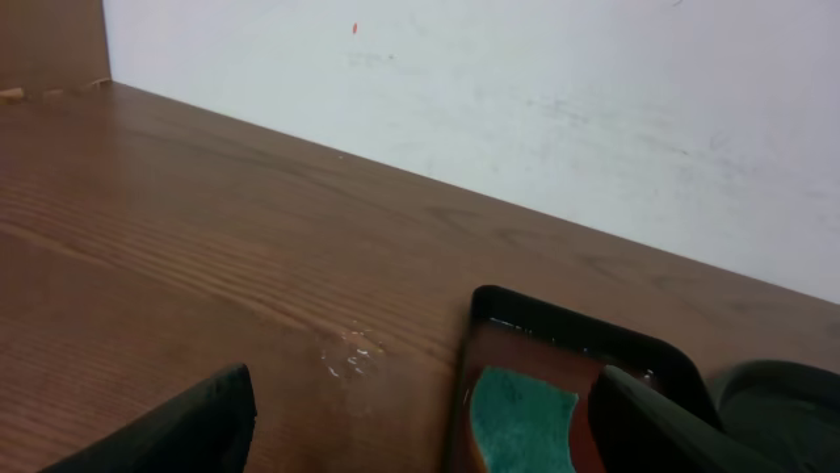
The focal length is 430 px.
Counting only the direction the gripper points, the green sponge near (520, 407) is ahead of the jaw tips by 12.3 centimetres.
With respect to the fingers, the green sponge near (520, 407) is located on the right.
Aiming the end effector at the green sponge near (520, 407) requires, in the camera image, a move down.
